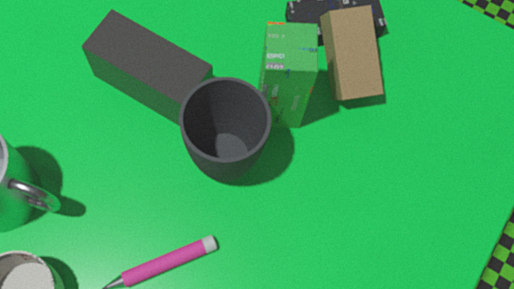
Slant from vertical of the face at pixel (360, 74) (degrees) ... 66
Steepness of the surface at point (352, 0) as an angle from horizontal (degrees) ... 0
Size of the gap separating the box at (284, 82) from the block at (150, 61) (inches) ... 1.8
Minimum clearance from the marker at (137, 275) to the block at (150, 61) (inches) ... 4.4
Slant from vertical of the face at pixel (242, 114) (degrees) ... 7
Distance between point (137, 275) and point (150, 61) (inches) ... 7.9
